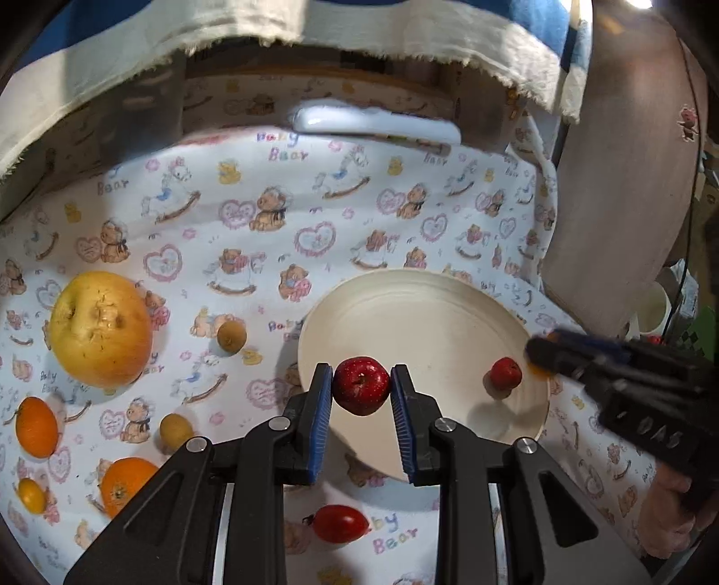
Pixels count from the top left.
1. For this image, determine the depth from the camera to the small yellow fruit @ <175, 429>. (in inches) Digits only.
5.0
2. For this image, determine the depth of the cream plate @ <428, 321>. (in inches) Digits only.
9.3
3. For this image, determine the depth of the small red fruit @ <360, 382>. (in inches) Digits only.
4.2
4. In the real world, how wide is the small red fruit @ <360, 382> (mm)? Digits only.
24
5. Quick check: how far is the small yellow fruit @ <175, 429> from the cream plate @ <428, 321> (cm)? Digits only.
21.2
